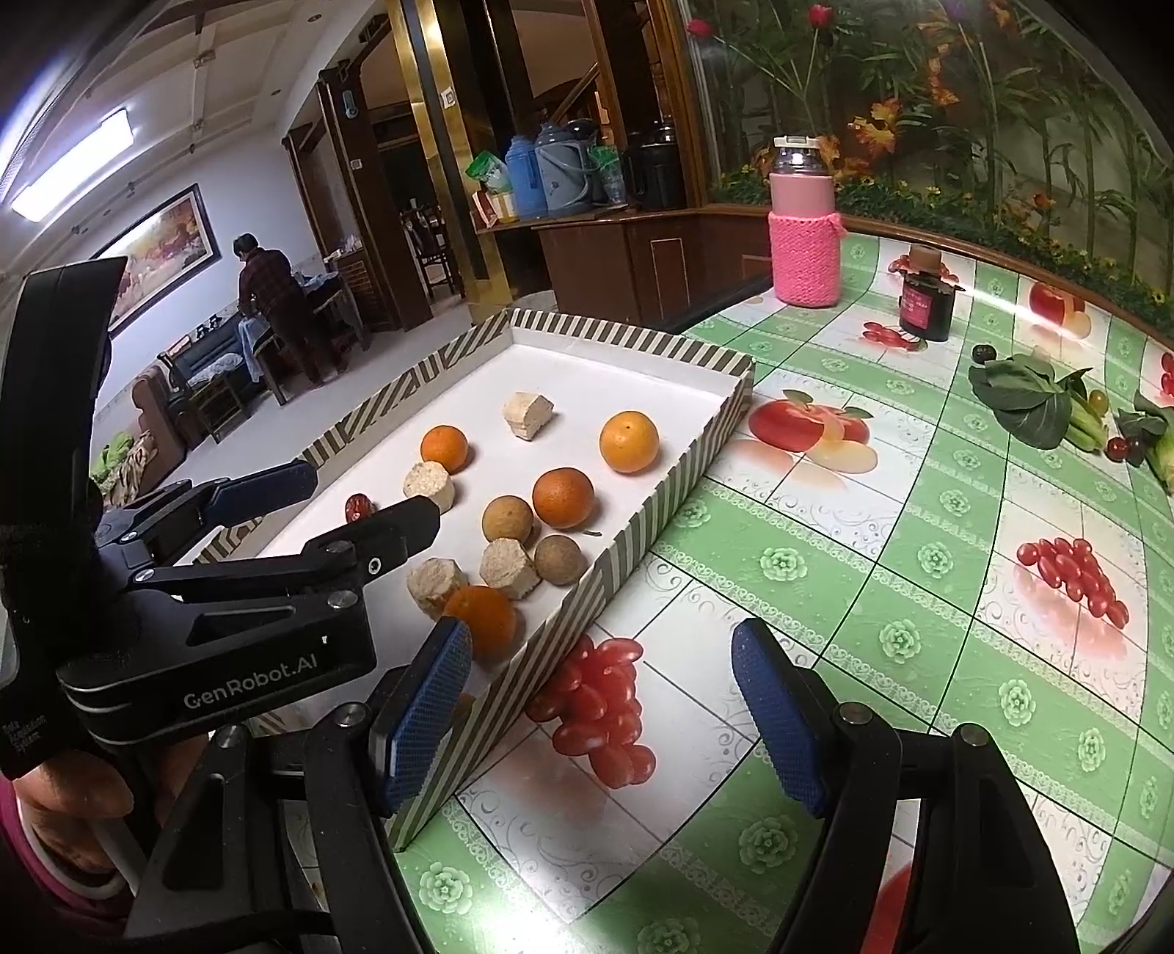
Operator: Please check if the small orange seen at [629, 442]'s width goes beyond 20 millimeters. Return a boolean.
Robot: True
Operator: At what distance from the camera does the beige chunk seen at [507, 568] appear, in millimeters? Just the number.
Robot: 196
Operator: From this vantage point, how far off is the small orange seen at [629, 442], in millimeters? Just the number.
Robot: 236
Operator: How far back from the lens is the round tan fruit seen at [507, 514], in millimeters? Just the number.
Robot: 214
